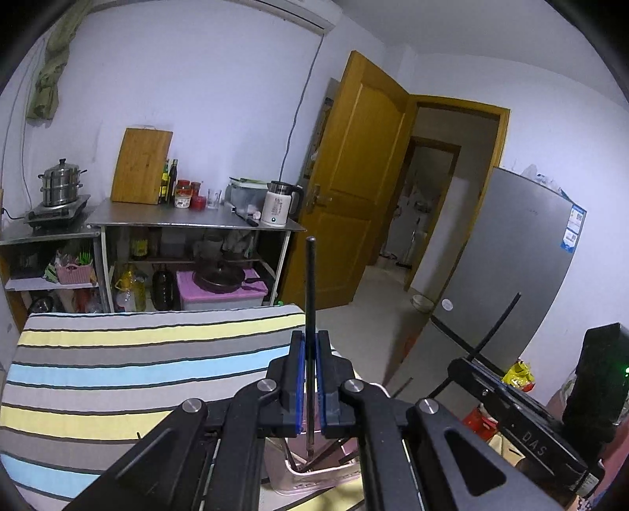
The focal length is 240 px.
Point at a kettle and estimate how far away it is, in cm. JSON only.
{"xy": [278, 201], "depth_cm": 121.6}
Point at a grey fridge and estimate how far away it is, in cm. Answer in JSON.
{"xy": [514, 235], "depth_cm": 70.5}
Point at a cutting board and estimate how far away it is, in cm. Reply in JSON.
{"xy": [142, 153], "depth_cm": 98.4}
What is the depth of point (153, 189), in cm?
109.9
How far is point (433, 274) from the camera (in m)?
2.673
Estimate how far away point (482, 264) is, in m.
0.834
